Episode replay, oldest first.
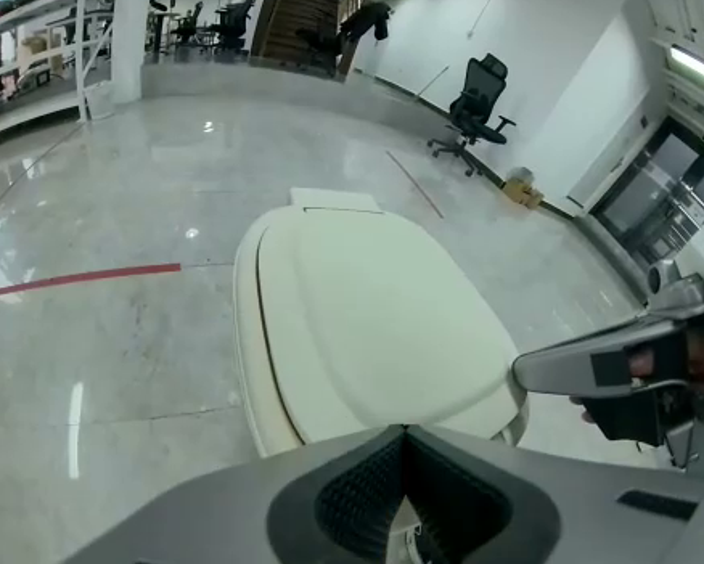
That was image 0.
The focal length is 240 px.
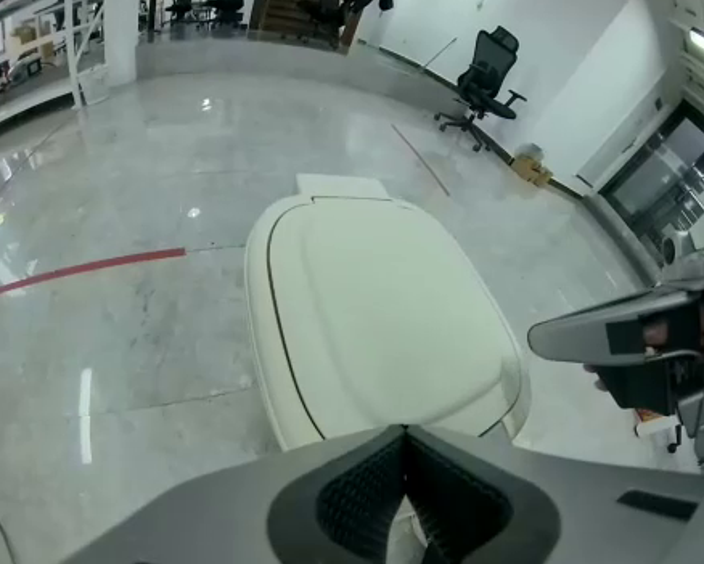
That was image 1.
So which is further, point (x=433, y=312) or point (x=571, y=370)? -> My answer is point (x=571, y=370).
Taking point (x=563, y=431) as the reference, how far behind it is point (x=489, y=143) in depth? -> I'd say 173.9 centimeters.
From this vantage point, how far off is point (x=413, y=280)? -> 18.8 centimeters.
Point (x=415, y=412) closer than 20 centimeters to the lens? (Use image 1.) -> Yes.
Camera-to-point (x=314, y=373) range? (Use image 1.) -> 13.7 centimeters from the camera.
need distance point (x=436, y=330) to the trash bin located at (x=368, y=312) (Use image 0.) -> They're about 4.9 centimeters apart.
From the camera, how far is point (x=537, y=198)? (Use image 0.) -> 216.7 centimeters or so.
